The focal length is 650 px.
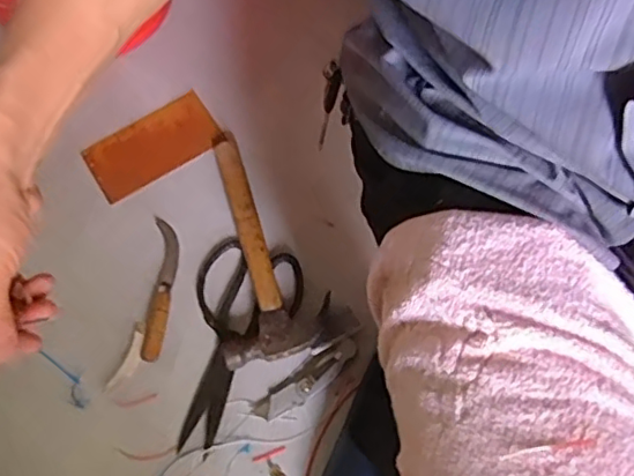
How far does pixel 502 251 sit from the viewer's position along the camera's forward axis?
348 millimetres

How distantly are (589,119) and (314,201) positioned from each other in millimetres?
583

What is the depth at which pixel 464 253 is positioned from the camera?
13.71 inches

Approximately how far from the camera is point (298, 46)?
95.9cm

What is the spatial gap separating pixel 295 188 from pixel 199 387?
0.29 m

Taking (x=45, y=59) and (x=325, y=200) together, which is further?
(x=325, y=200)

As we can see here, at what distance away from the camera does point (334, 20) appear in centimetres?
95.5

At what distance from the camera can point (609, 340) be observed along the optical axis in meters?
0.34

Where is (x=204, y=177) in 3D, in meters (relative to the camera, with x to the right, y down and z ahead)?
(-0.150, -0.081, 0.865)

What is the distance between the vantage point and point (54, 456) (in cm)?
73.4

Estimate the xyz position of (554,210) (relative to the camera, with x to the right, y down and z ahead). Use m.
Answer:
(0.134, -0.015, 0.367)

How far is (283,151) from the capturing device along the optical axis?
916mm

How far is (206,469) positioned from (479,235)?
50.6cm

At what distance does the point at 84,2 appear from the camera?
0.40 m

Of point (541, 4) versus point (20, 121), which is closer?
point (541, 4)

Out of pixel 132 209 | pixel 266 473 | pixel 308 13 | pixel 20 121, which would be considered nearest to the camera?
pixel 20 121

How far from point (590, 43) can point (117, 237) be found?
677 mm

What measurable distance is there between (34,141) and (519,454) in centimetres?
32.9

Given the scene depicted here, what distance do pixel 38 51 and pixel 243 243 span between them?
16.94 inches

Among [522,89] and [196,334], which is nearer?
[522,89]

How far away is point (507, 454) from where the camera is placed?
311mm

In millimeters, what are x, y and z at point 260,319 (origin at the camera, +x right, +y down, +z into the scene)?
(-66, 96, 762)

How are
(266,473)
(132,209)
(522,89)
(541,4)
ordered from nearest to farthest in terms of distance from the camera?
(541,4) → (522,89) → (266,473) → (132,209)
